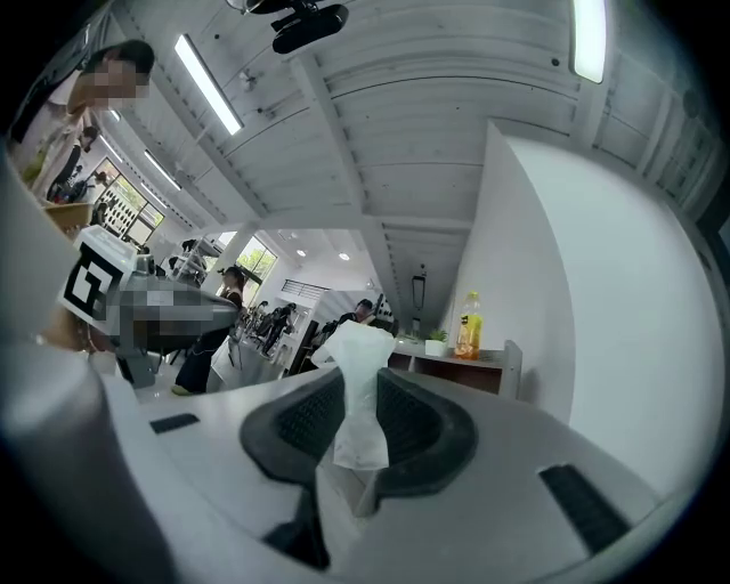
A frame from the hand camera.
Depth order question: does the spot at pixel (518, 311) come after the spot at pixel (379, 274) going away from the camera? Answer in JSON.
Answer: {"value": false}
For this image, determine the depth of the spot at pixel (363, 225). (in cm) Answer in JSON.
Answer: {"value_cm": 204}
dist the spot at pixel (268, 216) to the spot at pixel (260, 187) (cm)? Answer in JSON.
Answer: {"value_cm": 54}
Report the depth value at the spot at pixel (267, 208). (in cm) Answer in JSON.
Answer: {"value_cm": 265}
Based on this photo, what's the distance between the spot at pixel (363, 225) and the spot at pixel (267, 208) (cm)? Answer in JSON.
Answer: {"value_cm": 191}
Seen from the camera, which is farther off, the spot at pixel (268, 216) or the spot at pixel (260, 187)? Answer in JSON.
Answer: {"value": "spot at pixel (268, 216)"}
